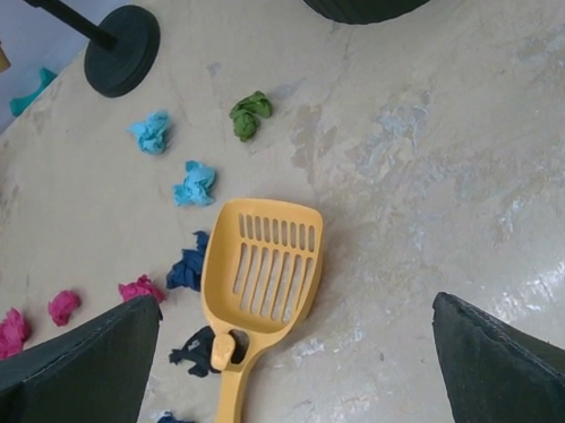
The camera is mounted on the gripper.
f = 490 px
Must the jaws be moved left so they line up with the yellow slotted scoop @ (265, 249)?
Yes

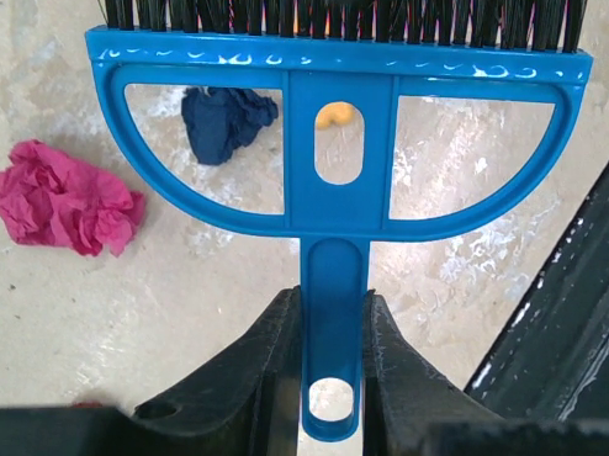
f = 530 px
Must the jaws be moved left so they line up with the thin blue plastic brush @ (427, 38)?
No

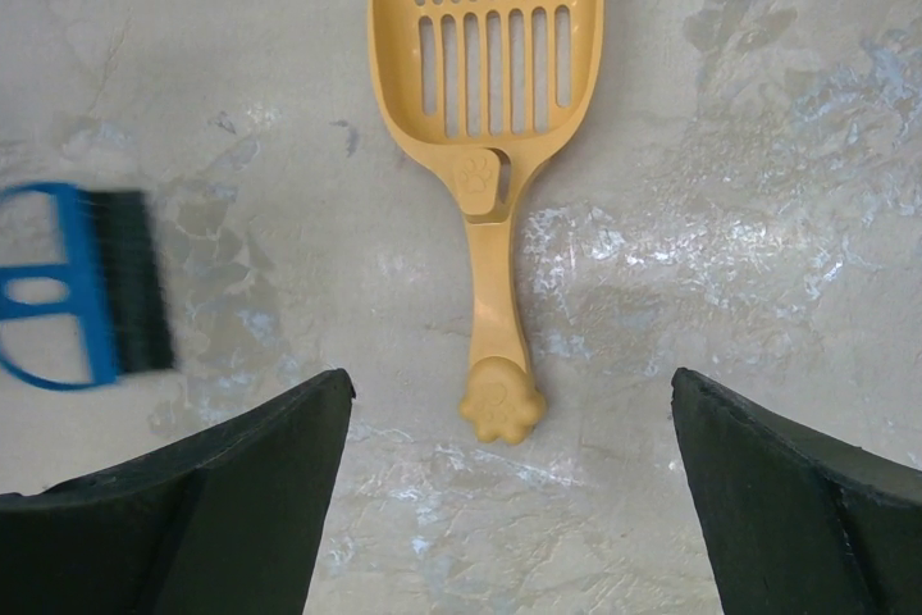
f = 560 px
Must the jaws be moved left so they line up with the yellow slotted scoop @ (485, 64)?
Yes

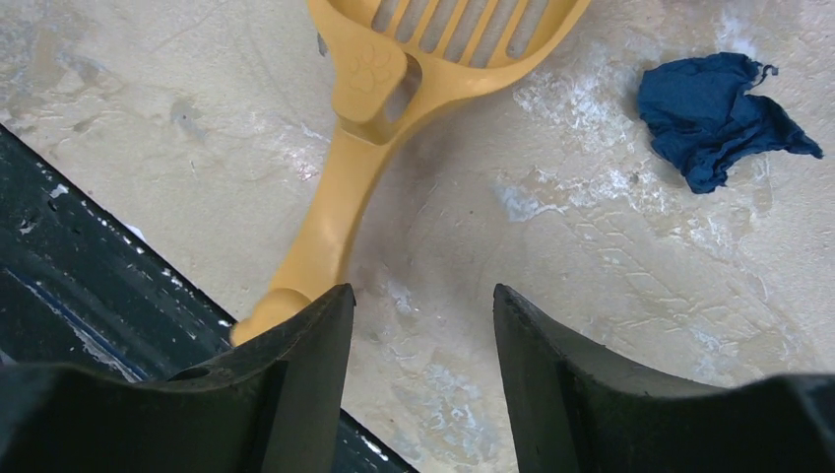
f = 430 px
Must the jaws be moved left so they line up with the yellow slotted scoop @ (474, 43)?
No

